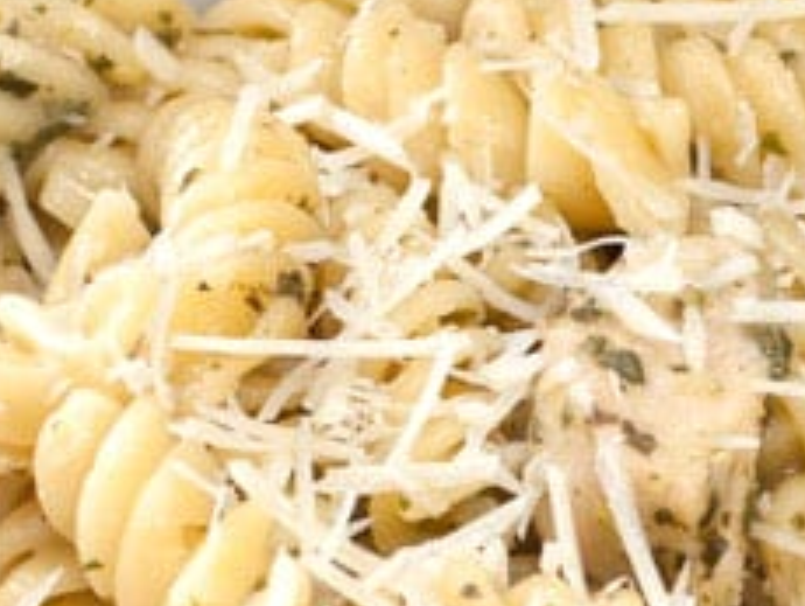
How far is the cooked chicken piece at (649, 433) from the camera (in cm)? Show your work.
Edges: (610, 314), (610, 574)
Actual size ≈ 1.9 cm
Size in the image = 574 − 314 = 260 px
Focal length ≈ 5300 px
Depth = focal length × actual size ÷ size in the image = 5300 × 1.9 ÷ 260 = 38.7 cm
